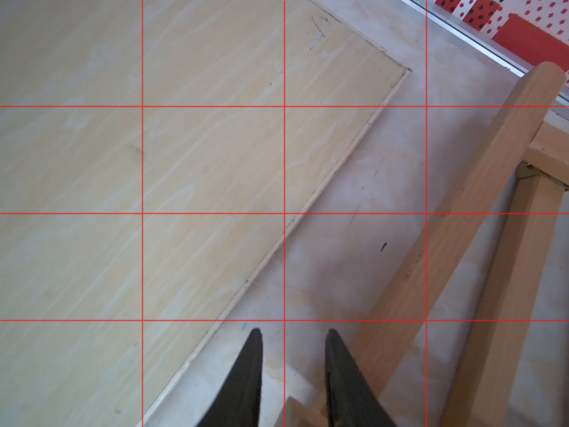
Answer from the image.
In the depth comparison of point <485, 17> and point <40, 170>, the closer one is point <40, 170>.
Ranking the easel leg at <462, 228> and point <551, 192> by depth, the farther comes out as point <551, 192>.
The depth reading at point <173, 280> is 13.2 cm.
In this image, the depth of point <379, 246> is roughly 15.1 cm.
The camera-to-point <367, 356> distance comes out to 11.3 cm.
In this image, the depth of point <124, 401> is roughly 12.0 cm.
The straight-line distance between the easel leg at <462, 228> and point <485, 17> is 22.5 cm.
